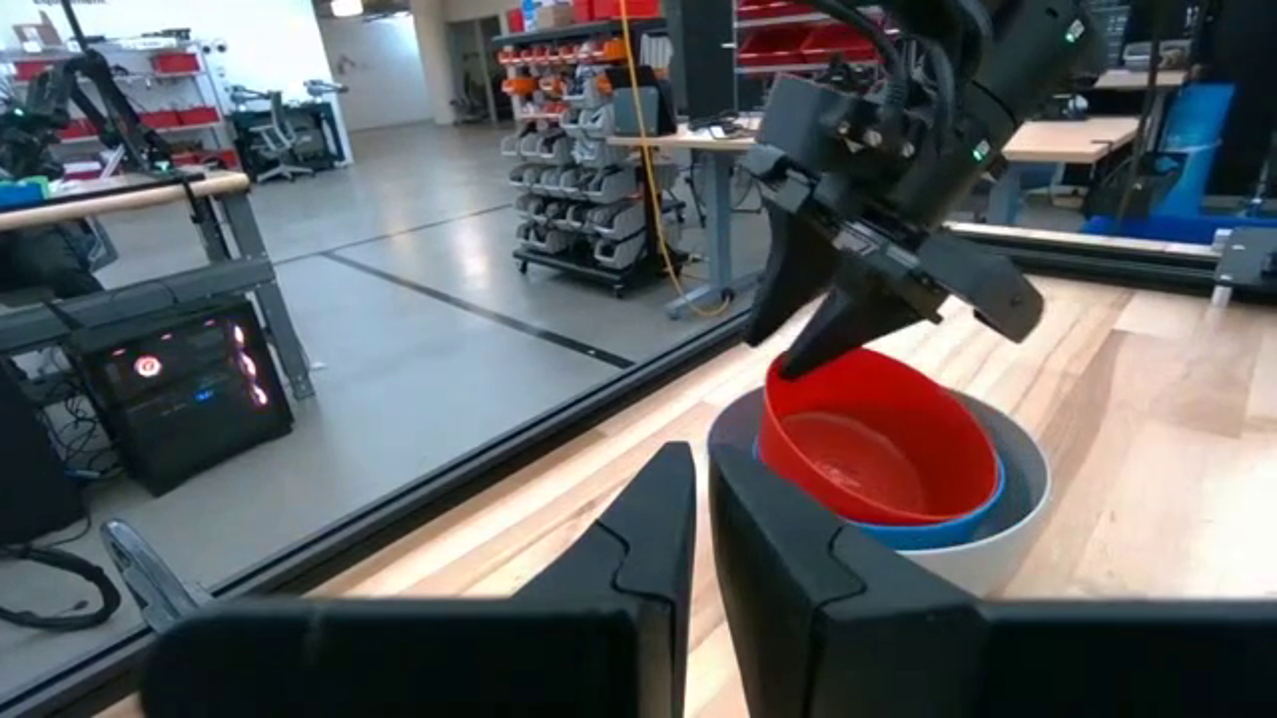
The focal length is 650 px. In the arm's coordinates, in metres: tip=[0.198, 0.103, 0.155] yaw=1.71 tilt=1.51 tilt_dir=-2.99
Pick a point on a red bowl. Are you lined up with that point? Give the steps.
Red bowl: pixel (878, 439)
Spot straight below the gripper: below the image
Offset right in the image ≈ 0.103 m
Offset up in the image ≈ 0.198 m
Image right, in the arm's axes = (cos(yaw), sin(yaw)) = (cos(1.71), sin(1.71)) = (-0.139, 0.990)
Image up, in the arm's axes = (-sin(yaw), cos(yaw)) = (-0.990, -0.139)
Move = offset right * image right + offset up * image up = 0.103 * (-0.139, 0.990) + 0.198 * (-0.990, -0.139) = (-0.210, 0.074) m
New position = tip + move = (0.198, 0.103) + (-0.210, 0.074) = (-0.012, 0.177) m
Distance to move = sqrt((-0.210)^2 + 0.074^2) = 0.223 m
Lined up (within 0.02 m)? 0.223 >= 0.02, so no
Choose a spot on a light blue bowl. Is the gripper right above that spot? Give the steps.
Light blue bowl: pixel (938, 533)
Spot straight below the gripper: below the image
Offset right in the image ≈ 0.096 m
Offset up in the image ≈ 0.108 m
Image right, in the arm's axes = (cos(yaw), sin(yaw)) = (cos(1.71), sin(1.71)) = (-0.139, 0.990)
Image up, in the arm's axes = (-sin(yaw), cos(yaw)) = (-0.990, -0.139)
Move = offset right * image right + offset up * image up = 0.096 * (-0.139, 0.990) + 0.108 * (-0.990, -0.139) = (-0.120, 0.080) m
New position = tip + move = (0.198, 0.103) + (-0.120, 0.080) = (0.078, 0.183) m
Distance to move = sqrt((-0.120)^2 + 0.080^2) = 0.144 m
Lined up (within 0.02 m)? 0.144 >= 0.02, so no
